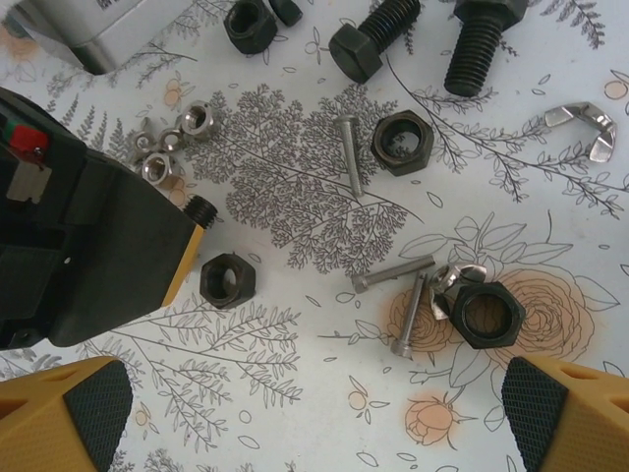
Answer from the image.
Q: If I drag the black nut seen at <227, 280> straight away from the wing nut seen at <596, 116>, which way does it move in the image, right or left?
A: left
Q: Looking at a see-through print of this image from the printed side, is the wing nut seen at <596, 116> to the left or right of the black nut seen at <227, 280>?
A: right
